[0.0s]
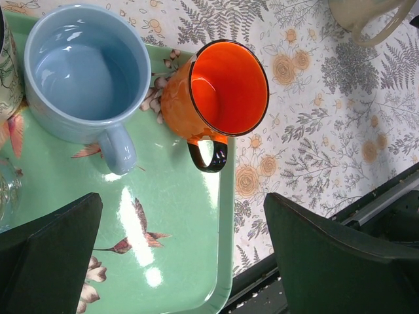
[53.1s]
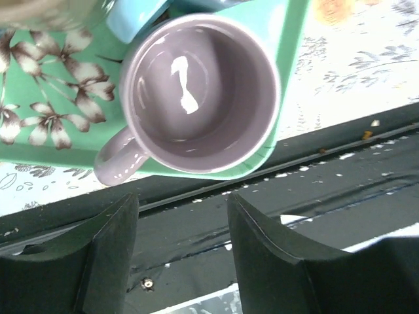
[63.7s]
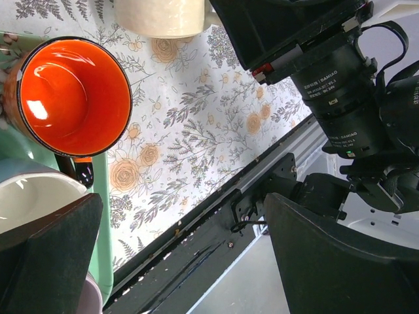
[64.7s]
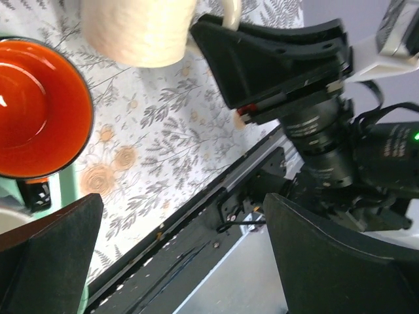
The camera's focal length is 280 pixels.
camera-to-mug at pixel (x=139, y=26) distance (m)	0.212
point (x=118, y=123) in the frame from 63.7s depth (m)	0.240
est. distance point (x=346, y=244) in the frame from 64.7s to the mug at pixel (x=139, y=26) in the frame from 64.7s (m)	0.203
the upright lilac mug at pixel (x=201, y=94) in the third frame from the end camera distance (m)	0.233
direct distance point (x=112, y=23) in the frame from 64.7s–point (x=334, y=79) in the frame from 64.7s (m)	0.172
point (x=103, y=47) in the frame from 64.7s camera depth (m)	0.225
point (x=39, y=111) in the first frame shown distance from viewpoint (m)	0.213
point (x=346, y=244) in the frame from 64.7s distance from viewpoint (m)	0.080
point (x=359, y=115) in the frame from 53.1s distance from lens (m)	0.293
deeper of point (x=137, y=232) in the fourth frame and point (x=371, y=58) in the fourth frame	point (x=137, y=232) in the fourth frame
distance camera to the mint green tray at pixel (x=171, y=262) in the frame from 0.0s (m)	0.315
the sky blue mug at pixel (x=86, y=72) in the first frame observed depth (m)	0.273
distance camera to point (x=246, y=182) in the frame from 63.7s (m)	0.512
